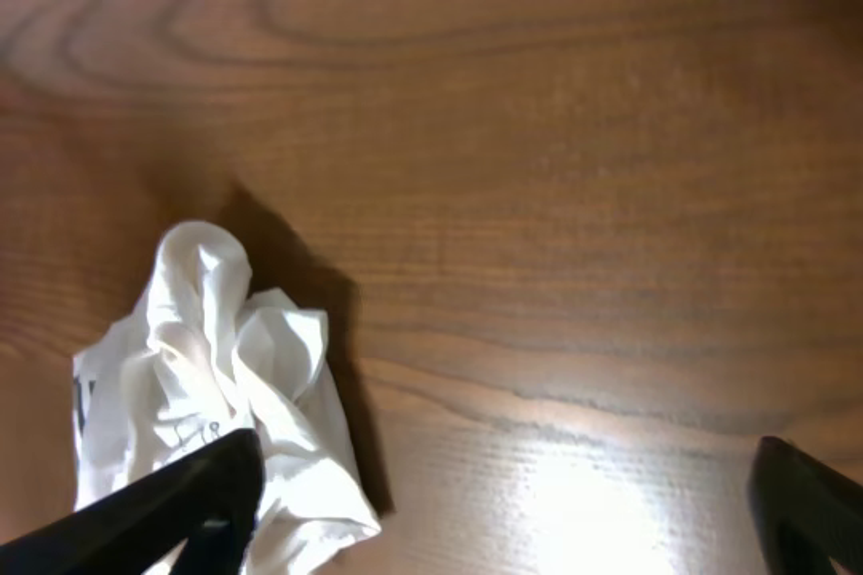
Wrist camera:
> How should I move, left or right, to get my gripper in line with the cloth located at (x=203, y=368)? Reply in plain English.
To line up with the cloth, the gripper must shift left.
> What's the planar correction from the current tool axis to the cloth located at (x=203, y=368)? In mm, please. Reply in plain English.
To center the cloth located at (x=203, y=368) on the tool axis, the gripper moves 168 millimeters left and 88 millimeters down.
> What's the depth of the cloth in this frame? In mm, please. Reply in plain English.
The cloth has a depth from the camera of 284 millimeters.
